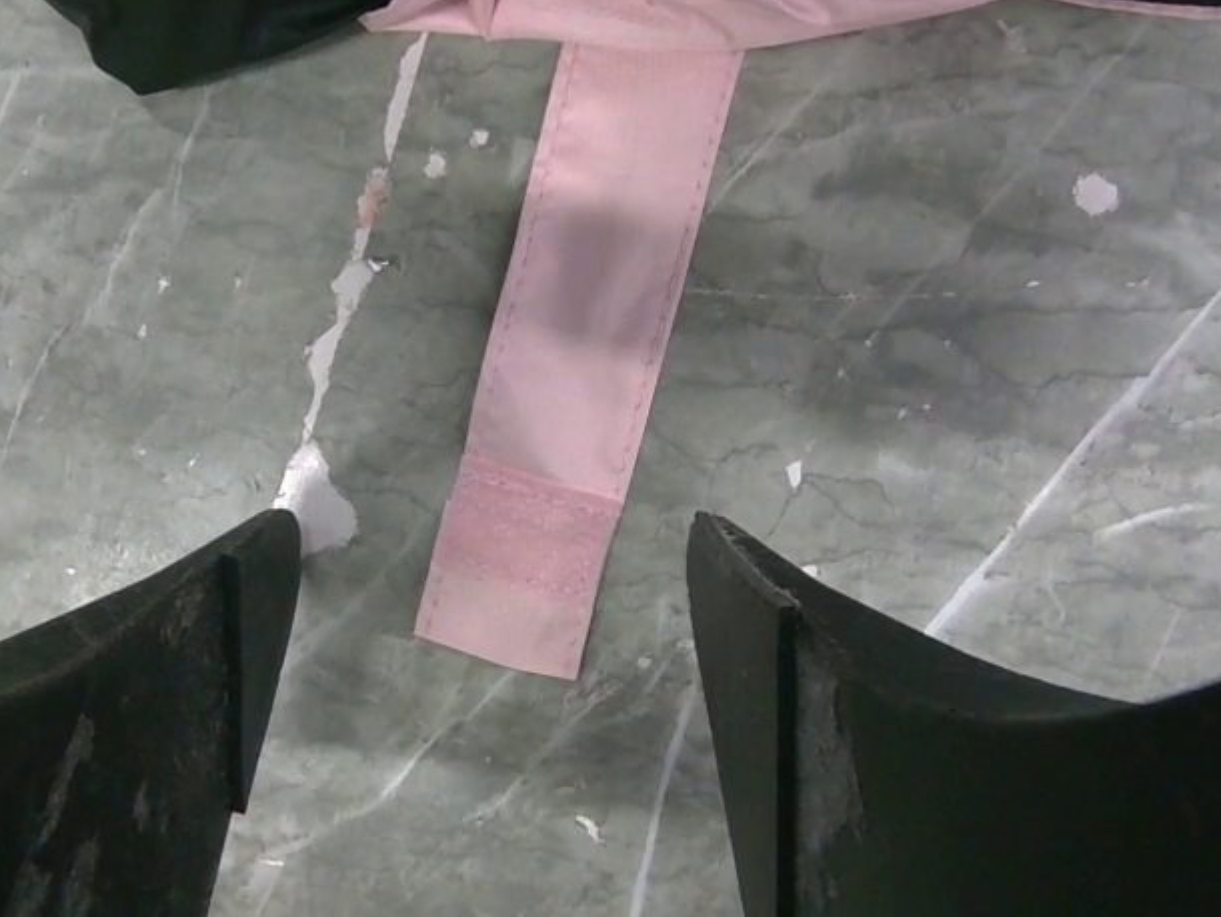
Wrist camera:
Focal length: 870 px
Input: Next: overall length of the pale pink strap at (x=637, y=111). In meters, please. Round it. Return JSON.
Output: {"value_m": 0.11}
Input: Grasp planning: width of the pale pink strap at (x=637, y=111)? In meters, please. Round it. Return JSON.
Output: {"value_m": 0.03}
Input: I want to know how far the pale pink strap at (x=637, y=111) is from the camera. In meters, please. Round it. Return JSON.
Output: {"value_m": 0.15}
